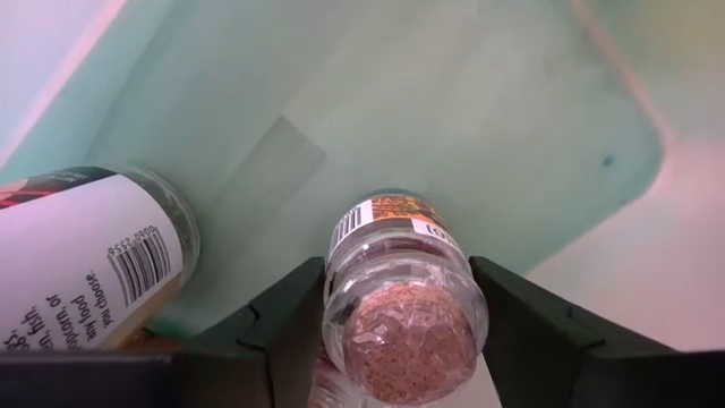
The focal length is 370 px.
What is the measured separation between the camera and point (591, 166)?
0.123 metres

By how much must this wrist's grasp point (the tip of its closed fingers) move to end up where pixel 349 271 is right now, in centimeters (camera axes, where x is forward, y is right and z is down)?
(-2.1, -1.4, -0.4)

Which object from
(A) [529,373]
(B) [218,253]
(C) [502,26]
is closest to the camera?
(A) [529,373]

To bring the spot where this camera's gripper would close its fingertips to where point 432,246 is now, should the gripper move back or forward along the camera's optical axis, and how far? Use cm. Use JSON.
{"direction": "back", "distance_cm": 1.9}

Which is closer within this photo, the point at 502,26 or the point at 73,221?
the point at 73,221

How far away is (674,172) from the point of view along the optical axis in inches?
4.79

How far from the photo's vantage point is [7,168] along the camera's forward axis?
0.449ft

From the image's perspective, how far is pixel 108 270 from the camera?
3.39 inches

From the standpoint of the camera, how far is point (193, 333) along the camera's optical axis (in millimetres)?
155

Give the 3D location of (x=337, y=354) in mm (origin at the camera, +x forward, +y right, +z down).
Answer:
(84, -7, 33)

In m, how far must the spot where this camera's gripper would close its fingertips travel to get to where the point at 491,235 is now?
0.043

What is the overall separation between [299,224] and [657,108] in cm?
12.6

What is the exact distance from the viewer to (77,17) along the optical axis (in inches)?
4.68

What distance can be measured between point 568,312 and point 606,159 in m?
0.076

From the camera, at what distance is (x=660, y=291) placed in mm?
135

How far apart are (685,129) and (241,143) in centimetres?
14.8

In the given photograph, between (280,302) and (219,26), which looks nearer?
(280,302)

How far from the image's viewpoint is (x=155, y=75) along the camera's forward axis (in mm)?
123

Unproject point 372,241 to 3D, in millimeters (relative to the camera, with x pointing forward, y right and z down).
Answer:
(92, 2, 9)

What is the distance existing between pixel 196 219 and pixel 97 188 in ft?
0.142

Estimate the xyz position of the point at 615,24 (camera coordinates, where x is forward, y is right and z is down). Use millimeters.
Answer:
(109, 75, -55)

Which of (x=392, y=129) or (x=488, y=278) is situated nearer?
(x=488, y=278)

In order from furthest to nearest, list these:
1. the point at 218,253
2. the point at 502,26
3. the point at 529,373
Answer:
the point at 218,253, the point at 502,26, the point at 529,373

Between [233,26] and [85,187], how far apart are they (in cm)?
6.5

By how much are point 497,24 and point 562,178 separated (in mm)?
55

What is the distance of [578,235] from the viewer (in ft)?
0.428

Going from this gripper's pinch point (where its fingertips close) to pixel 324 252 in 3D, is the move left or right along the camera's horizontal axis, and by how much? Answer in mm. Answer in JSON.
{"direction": "left", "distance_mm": 26}
